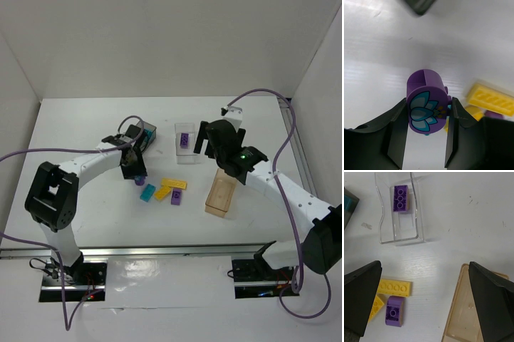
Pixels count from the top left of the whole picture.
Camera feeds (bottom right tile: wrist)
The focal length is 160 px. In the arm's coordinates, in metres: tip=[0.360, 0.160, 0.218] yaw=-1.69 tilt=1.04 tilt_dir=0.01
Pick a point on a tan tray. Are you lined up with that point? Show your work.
Tan tray: at (466, 318)
Where the gripper would land if it went straight down: (447, 267)
Offset right in the image ≈ 0.039 m
Offset up in the image ≈ -0.103 m
Image right, in the arm's axes = (cos(yaw), sin(yaw)) = (cos(-1.69), sin(-1.69)) = (-0.119, -0.993)
Image up, in the arm's axes = (-sin(yaw), cos(yaw)) = (0.993, -0.119)
Move = offset right * image right + offset up * image up = 0.039 * (-0.119, -0.993) + (-0.103) * (0.993, -0.119) = (-0.107, -0.026) m
New position = tip + move = (0.360, 0.160) + (-0.107, -0.026) = (0.253, 0.134) m
Length of the move = sqrt((-0.107)^2 + (-0.026)^2) = 0.110 m
Lined up (within 0.02 m)? 0.110 >= 0.02, so no
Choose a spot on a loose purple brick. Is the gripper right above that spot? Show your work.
Loose purple brick: at (394, 311)
Where the gripper would land if it went straight down: (447, 267)
Offset right in the image ≈ -0.114 m
Offset up in the image ≈ -0.093 m
Image right, in the arm's axes = (cos(yaw), sin(yaw)) = (cos(-1.69), sin(-1.69)) = (-0.119, -0.993)
Image up, in the arm's axes = (-sin(yaw), cos(yaw)) = (0.993, -0.119)
Move = offset right * image right + offset up * image up = -0.114 * (-0.119, -0.993) + (-0.093) * (0.993, -0.119) = (-0.079, 0.124) m
New position = tip + move = (0.360, 0.160) + (-0.079, 0.124) = (0.281, 0.284) m
Length of the move = sqrt((-0.079)^2 + 0.124^2) = 0.147 m
Lined up (within 0.02 m)? 0.147 >= 0.02, so no
